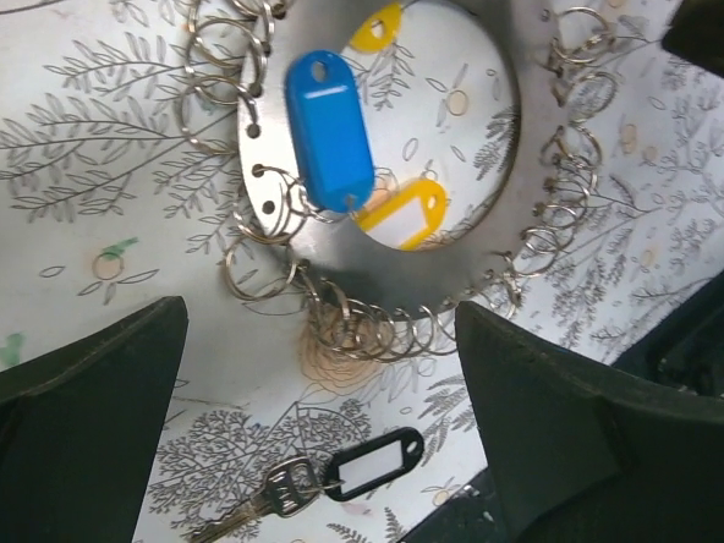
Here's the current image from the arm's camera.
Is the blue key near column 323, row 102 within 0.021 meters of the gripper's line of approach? No
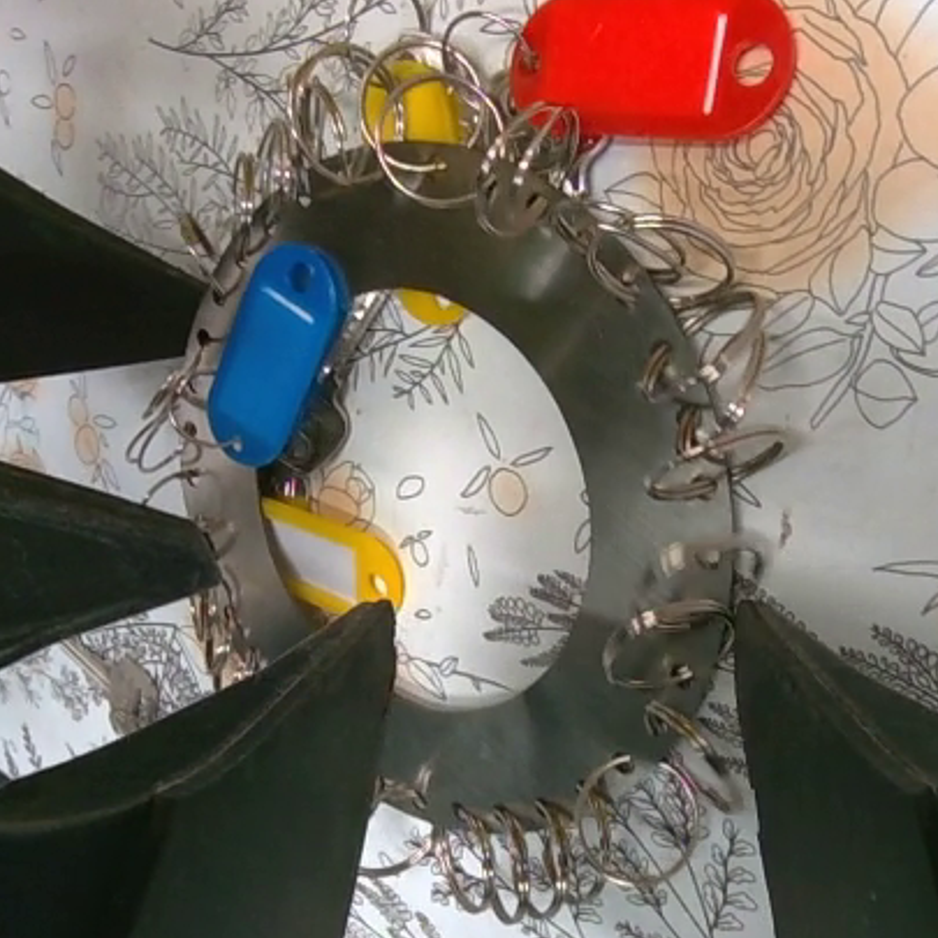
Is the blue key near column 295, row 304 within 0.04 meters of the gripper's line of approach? No
